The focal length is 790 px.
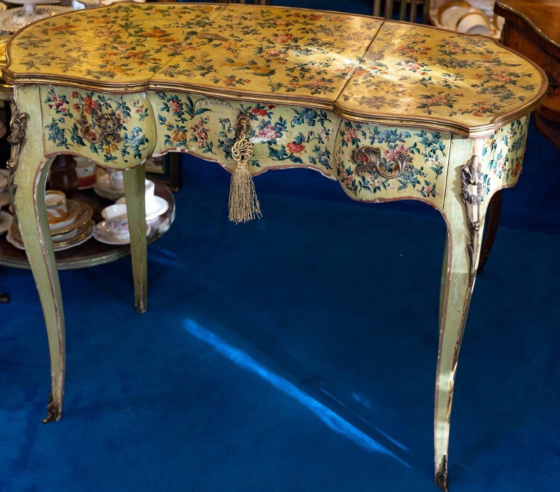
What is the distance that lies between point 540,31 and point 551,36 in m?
0.04

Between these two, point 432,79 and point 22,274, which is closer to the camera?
point 432,79

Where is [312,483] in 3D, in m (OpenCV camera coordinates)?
(0.07, 0.55, 1.84)

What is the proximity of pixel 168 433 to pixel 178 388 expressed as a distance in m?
0.17

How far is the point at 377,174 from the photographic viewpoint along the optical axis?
5.01 ft

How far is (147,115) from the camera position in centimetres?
163

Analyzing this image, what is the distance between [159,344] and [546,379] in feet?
3.56

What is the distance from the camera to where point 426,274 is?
8.55 feet

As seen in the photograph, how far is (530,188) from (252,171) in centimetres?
152

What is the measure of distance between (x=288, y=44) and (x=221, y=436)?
96cm

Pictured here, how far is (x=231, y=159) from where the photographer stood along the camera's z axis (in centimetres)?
164

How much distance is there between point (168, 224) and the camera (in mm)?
2529

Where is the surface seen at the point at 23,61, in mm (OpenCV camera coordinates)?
(-543, -390, 1664)

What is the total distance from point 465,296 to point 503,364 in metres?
0.71

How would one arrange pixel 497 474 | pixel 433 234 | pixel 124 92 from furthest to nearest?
pixel 433 234, pixel 497 474, pixel 124 92

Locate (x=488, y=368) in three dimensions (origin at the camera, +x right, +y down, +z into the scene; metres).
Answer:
(0.58, 0.34, 2.21)

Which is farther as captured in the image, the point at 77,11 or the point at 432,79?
the point at 77,11

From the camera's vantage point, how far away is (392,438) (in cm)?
197

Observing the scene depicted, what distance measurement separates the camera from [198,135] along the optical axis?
1.64 meters

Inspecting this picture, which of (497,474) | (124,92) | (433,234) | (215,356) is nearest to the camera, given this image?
(124,92)

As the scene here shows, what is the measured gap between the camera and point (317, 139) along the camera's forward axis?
1.59 meters

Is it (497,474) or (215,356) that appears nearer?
(497,474)

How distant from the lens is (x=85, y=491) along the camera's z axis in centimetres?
180
